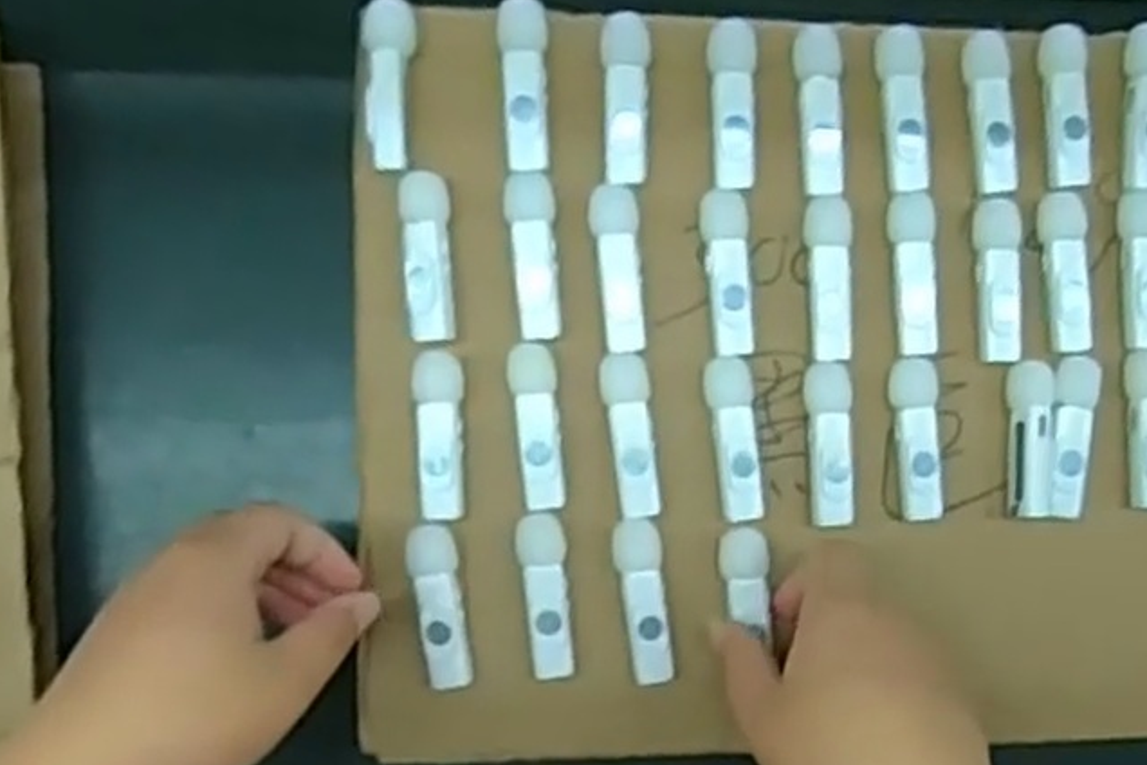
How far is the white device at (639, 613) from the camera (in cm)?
52.6
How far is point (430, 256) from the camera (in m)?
0.510
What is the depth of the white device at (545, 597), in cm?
52.3
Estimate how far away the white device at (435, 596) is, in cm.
51.9
